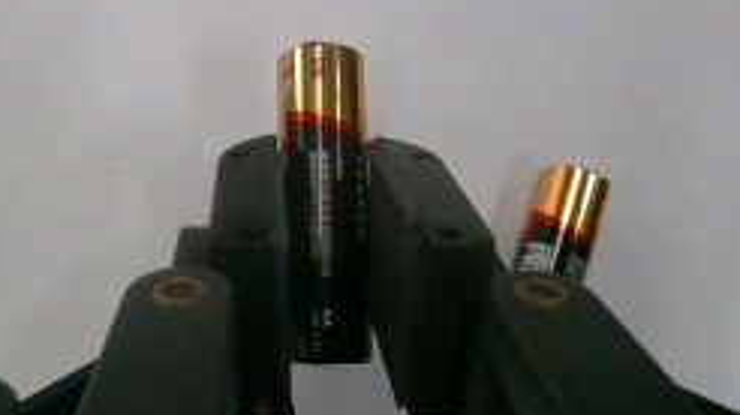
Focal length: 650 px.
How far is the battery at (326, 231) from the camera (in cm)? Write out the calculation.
Physical size ≈ 5.1 cm
Edges: (319, 43), (331, 361)
Apparent size = sqrt((331 - 319)^2 + (361 - 43)^2) = 318 px
Distance from the camera = focal length * physical size / apparent size = 650 * 5.1 / 318 = 10.4 cm
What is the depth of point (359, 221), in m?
0.104
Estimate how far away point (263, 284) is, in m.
0.083
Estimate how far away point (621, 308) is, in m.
0.136
